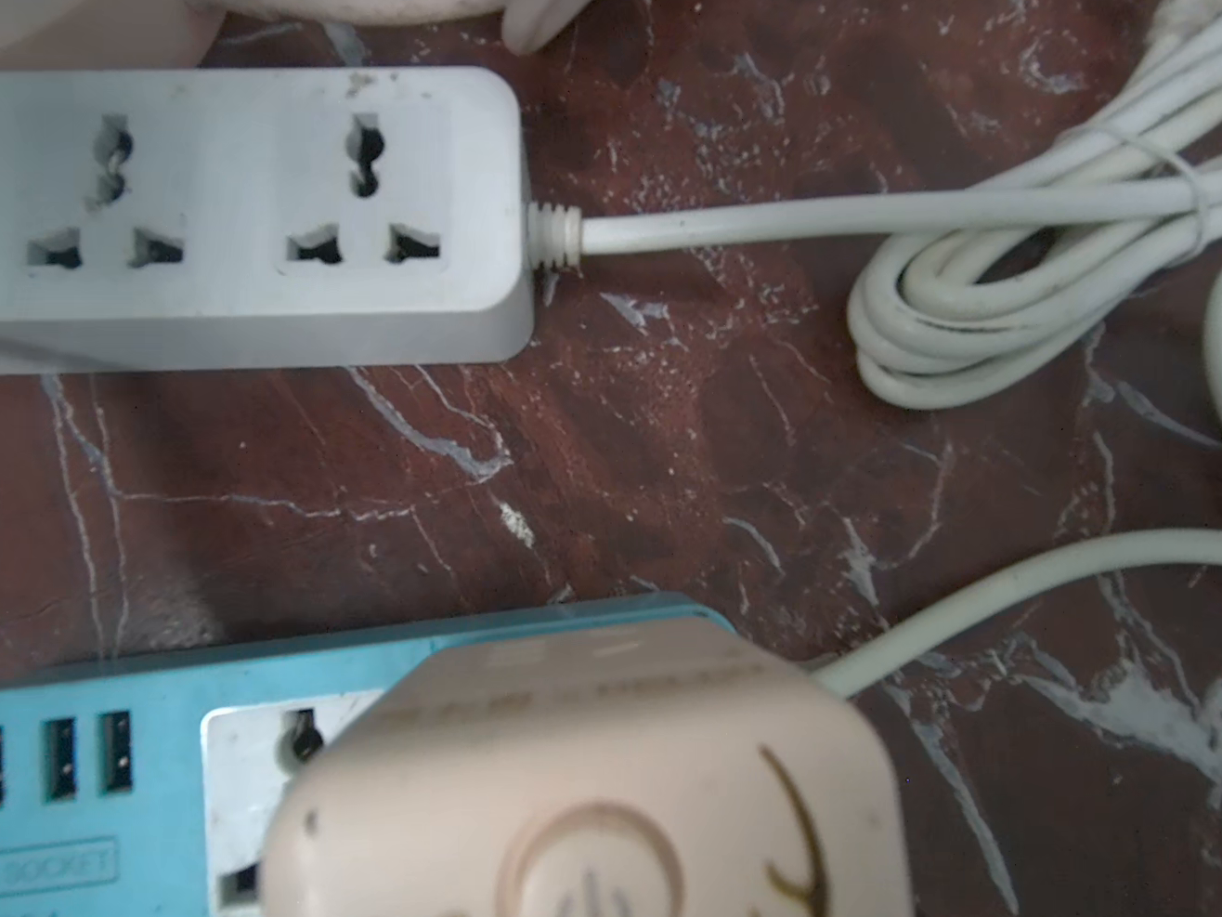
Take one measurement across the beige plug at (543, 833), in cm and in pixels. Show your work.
Physical size ≈ 5.5 cm
Edges: (268, 833), (902, 833)
Size in pixels = 902 - 268 = 634 px
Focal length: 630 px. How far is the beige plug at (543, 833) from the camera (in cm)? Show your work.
Distance from the camera = focal length × physical size / size in pixels = 630 × 5.5 / 634 = 5.5 cm
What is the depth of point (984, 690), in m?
0.147
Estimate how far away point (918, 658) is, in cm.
14.8
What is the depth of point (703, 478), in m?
0.151
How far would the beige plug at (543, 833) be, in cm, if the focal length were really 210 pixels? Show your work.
Distance from the camera = focal length × physical size / size in pixels = 210 × 5.5 / 634 = 1.8 cm
